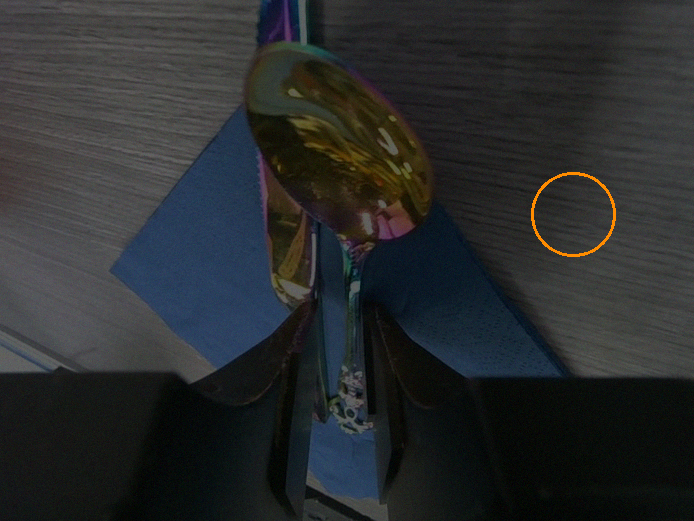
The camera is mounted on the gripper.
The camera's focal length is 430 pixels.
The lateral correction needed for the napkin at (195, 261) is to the left.
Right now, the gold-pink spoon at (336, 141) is three inches from the gripper tips.
